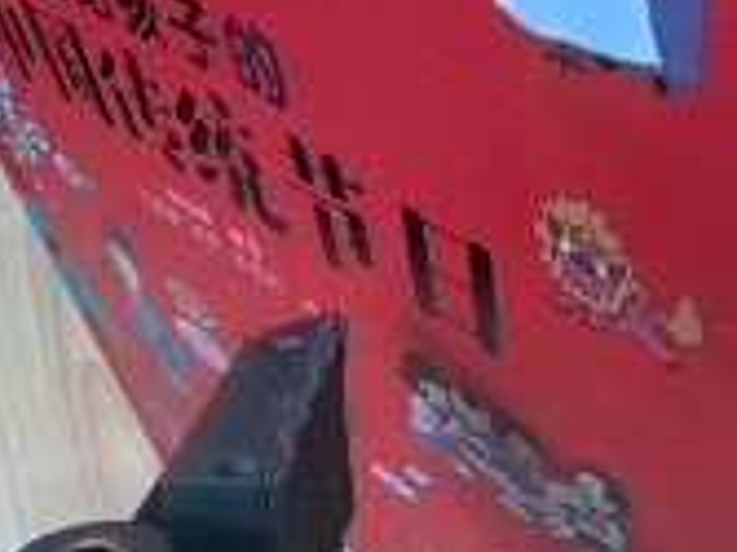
> Would you say the surface at (284, 518) is behind the surface at (165, 368), depth-wise, from the camera's view?
No
> Tell me the distance from the viewpoint to the surface at (412, 249).
97 millimeters
> The surface at (130, 103) to the surface at (571, 320), how far?
84 millimeters
> Depth reading at the surface at (130, 103)?
143 millimeters
> I want to know how far the surface at (628, 465) is from the camera.
89 millimeters
> Tell me how far into the scene the surface at (571, 320) sits, measured from the camera.
83 millimeters
> Work out how far the surface at (553, 240) is from the camera's viewpoint.
79 millimeters
